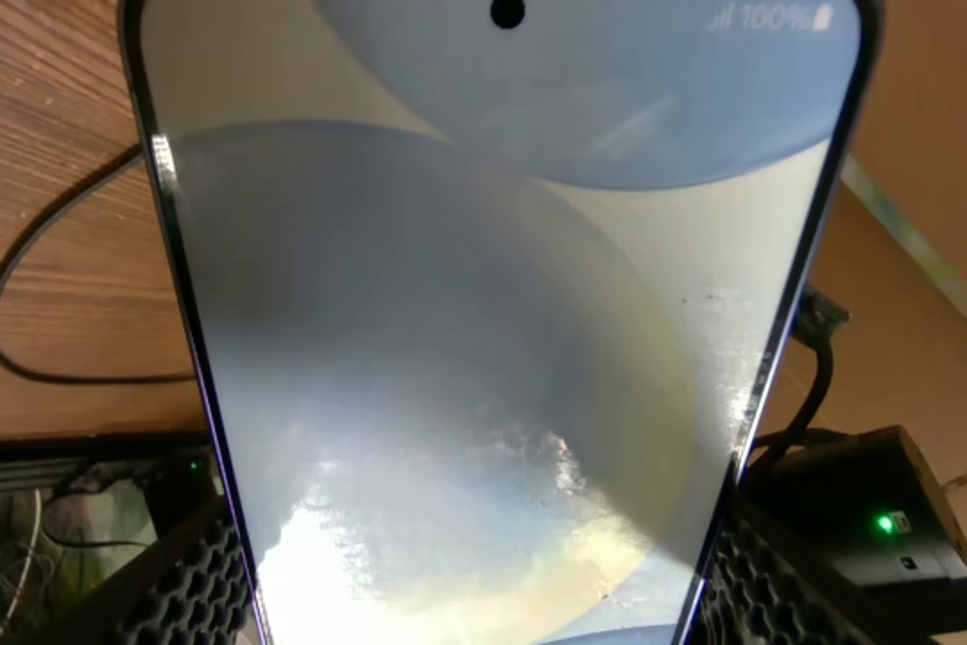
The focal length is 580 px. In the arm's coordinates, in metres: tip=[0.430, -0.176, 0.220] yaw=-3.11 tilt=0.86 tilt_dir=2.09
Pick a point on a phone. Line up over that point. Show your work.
Phone: pixel (495, 189)
Going straight down, the gripper lands at: (452, 529)
Offset right in the picture ≈ 0.020 m
Offset up in the picture ≈ 0.047 m
Picture right, in the arm's axes = (cos(yaw), sin(yaw)) = (cos(-3.11), sin(-3.11)) = (-1.000, -0.032)
Picture up, in the arm's axes = (-sin(yaw), cos(yaw)) = (0.032, -1.000)
Move = offset right × picture right + offset up × picture up = 0.020 × (-1.000, -0.032) + 0.047 × (0.032, -1.000) = (-0.018, -0.048) m
Target = tip + move = (0.430, -0.176) + (-0.018, -0.048) = (0.412, -0.224) m
Length of the move = √((-0.018)² + (-0.048)²) = 0.051 m
Already lined up (within 0.02 m)? 0.051 ≥ 0.02, so no
